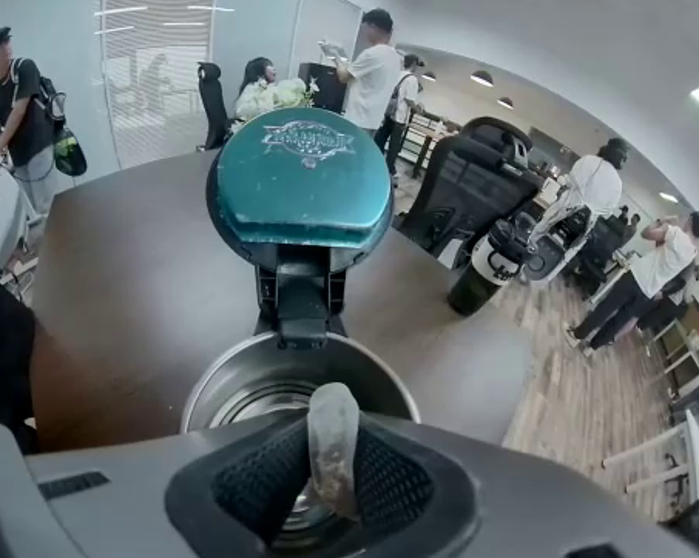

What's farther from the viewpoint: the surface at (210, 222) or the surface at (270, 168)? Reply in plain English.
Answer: Of the pair the surface at (210, 222) and the surface at (270, 168), the one farther out is the surface at (210, 222).
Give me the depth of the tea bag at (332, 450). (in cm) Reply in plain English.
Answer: From where the picture was taken, the tea bag at (332, 450) is about 8.4 cm away.
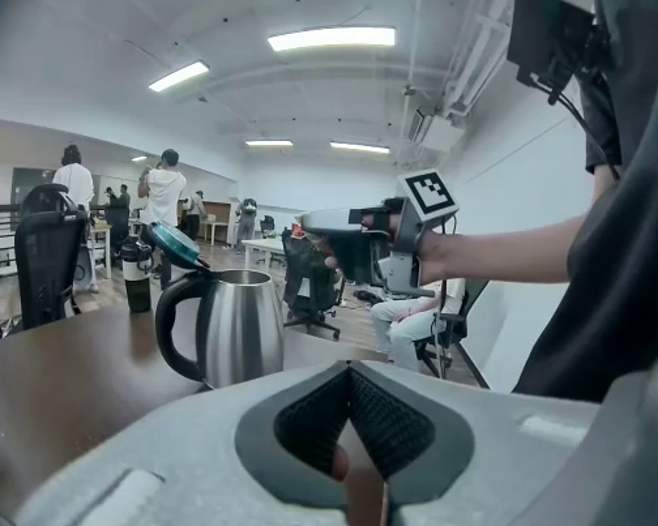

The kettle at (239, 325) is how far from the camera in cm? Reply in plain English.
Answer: The z-distance from the camera to the kettle at (239, 325) is 27.6 cm.
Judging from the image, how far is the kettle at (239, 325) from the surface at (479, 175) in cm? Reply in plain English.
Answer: The estimated distance from the surface at (479, 175) to the kettle at (239, 325) is 301.0 cm.
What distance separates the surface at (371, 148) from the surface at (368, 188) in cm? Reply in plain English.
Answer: Straight-line distance, the surface at (371, 148) to the surface at (368, 188): 106.2 cm.
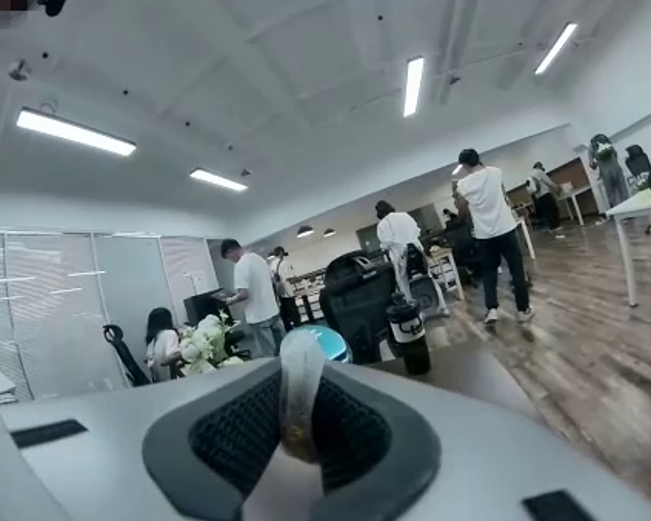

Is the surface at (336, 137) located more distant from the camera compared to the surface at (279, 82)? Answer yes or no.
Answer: yes
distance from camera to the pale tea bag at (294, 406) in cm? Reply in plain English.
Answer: The pale tea bag at (294, 406) sits 9.5 cm from the camera.
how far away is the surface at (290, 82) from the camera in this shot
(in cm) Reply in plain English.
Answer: From the look of it, the surface at (290, 82) is 281.4 cm from the camera.
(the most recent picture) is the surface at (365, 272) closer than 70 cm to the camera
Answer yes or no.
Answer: no
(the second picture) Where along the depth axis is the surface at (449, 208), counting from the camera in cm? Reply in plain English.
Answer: Relative to the camera, the surface at (449, 208) sits at a depth of 20.8 cm.
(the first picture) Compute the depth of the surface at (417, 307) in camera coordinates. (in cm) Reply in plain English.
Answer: The range from the camera to the surface at (417, 307) is 43.2 cm.
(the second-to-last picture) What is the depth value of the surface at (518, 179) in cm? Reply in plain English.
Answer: The distance between the lens and the surface at (518, 179) is 127.6 cm.
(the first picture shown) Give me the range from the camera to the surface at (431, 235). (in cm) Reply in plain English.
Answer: From the look of it, the surface at (431, 235) is 100.1 cm from the camera.
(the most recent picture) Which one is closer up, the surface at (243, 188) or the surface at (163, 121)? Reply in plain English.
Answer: Depth-wise, of the surface at (243, 188) and the surface at (163, 121), the nearer is the surface at (163, 121).
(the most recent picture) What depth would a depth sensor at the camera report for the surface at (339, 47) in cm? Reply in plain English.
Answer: Relative to the camera, the surface at (339, 47) sits at a depth of 239.1 cm.
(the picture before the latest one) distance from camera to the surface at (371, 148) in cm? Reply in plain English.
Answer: Measured from the camera, the surface at (371, 148) is 374.8 cm away.
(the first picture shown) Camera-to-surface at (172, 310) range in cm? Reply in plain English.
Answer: Relative to the camera, the surface at (172, 310) sits at a depth of 29.4 cm.
